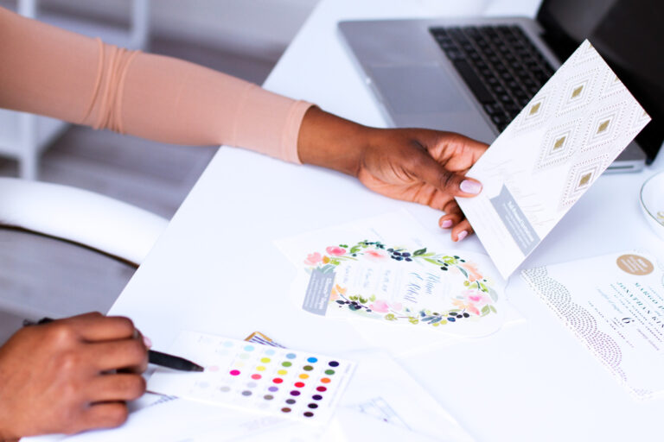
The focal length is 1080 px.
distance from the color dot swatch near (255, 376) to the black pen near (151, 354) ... 76 mm.
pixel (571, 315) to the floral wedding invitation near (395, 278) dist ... 144 mm.
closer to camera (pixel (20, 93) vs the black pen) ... The black pen.
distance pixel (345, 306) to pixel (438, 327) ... 75 mm.
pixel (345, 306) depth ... 844 mm.
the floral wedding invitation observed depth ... 873 mm.
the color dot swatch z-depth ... 778 mm.
